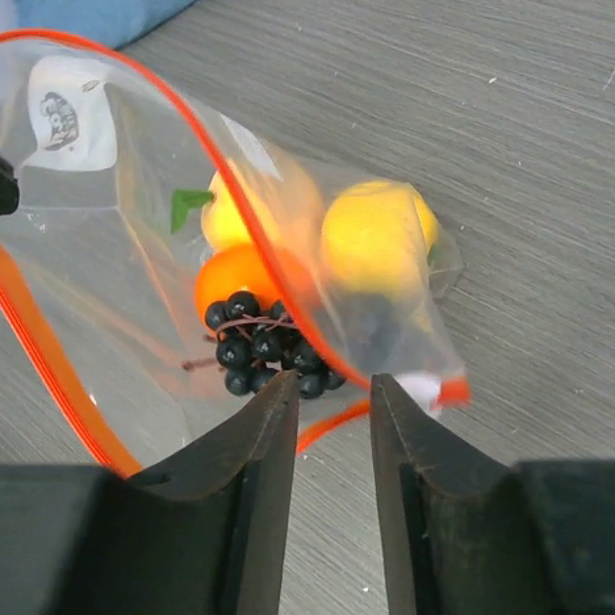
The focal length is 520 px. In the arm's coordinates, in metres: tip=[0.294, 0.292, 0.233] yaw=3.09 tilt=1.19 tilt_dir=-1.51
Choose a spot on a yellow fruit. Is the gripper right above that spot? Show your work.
Yellow fruit: at (375, 237)
Going straight down, the gripper lands at: (423, 440)
Offset right in the picture ≈ -0.013 m
Offset up in the picture ≈ 0.110 m
Picture right, in the arm's axes = (cos(yaw), sin(yaw)) = (cos(3.09), sin(3.09)) = (-0.999, 0.052)
Picture up, in the arm's axes = (-sin(yaw), cos(yaw)) = (-0.052, -0.999)
Move = offset right × picture right + offset up × picture up = -0.013 × (-0.999, 0.052) + 0.110 × (-0.052, -0.999) = (0.007, -0.111) m
New position = tip + move = (0.294, 0.292) + (0.007, -0.111) = (0.301, 0.181) m
Length of the move = √(0.007² + (-0.111)²) = 0.111 m
Lined up (within 0.02 m)? 0.111 ≥ 0.02, so no
